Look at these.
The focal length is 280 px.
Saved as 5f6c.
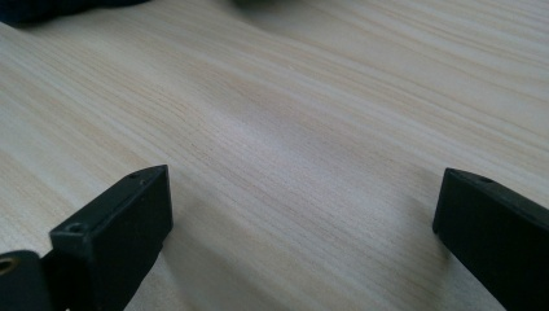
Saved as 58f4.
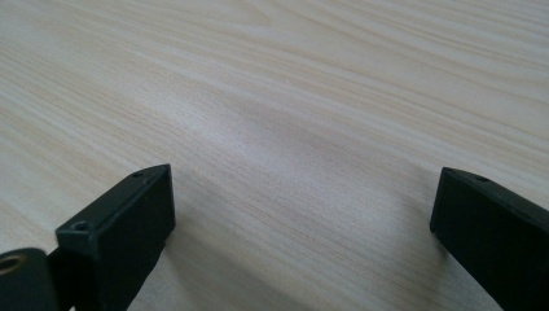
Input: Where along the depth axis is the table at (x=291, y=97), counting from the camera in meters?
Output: about 0.127 meters
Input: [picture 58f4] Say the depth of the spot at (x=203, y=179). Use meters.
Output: about 0.109 meters
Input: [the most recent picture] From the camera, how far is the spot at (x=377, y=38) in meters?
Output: about 0.143 meters
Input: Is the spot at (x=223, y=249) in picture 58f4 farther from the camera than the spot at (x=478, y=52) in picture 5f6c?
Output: no
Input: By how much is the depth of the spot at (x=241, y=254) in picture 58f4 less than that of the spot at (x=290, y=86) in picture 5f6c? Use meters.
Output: 0.032 meters
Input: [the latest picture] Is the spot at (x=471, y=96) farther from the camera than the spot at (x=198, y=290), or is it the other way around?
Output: the spot at (x=471, y=96)
